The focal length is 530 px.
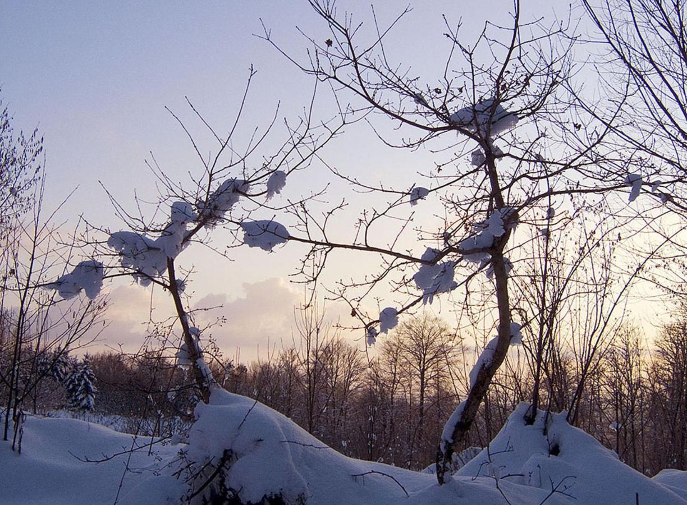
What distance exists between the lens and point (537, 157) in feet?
13.2

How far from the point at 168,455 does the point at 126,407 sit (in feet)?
49.3

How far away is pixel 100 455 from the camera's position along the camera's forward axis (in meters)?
5.70

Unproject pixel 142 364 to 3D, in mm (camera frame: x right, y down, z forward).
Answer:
(-1744, 973, 4629)

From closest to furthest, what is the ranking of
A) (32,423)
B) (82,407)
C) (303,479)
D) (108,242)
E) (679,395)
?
1. (303,479)
2. (108,242)
3. (32,423)
4. (679,395)
5. (82,407)

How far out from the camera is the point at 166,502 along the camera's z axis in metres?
3.71

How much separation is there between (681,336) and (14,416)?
1548 centimetres

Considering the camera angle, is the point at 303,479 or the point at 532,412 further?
the point at 532,412

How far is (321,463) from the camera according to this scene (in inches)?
149

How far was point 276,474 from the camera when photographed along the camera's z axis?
11.6ft

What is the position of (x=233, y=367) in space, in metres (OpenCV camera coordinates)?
(-0.97, 1.01, 4.68)

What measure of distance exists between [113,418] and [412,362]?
17385mm

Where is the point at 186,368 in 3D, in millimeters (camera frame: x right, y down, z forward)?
(-1424, 1057, 4832)

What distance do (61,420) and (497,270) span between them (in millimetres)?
5517

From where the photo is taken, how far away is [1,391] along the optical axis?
38.6 ft

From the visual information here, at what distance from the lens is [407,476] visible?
4.20 meters

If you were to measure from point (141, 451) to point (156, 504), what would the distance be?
221cm

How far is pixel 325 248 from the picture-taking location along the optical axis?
12.8ft

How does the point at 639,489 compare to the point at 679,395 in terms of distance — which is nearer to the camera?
the point at 639,489

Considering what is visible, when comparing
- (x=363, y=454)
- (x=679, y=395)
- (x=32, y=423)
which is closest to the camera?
(x=32, y=423)

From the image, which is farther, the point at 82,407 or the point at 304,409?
the point at 82,407

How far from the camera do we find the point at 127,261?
4535mm

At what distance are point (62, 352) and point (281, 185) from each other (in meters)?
4.31
